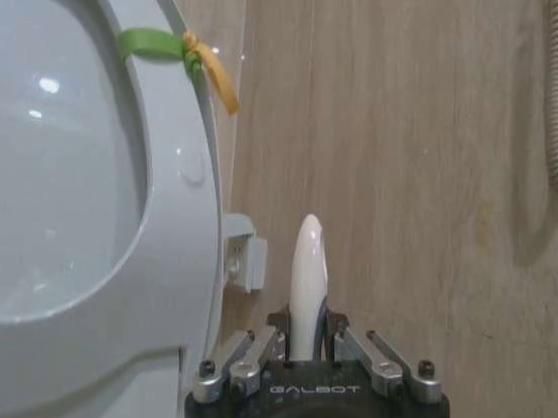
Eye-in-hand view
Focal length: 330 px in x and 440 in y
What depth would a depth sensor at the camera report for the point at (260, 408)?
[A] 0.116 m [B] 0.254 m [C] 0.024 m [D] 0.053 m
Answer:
[A] 0.116 m
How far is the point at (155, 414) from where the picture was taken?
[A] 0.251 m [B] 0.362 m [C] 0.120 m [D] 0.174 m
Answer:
[B] 0.362 m
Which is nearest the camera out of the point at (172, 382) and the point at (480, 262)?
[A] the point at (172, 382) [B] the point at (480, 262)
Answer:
[A] the point at (172, 382)
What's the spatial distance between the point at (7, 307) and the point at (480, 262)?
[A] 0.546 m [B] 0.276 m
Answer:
[A] 0.546 m
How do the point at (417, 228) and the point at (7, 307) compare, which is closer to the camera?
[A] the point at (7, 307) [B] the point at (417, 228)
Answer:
[A] the point at (7, 307)
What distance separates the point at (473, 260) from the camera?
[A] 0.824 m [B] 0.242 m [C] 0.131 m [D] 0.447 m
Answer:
[D] 0.447 m
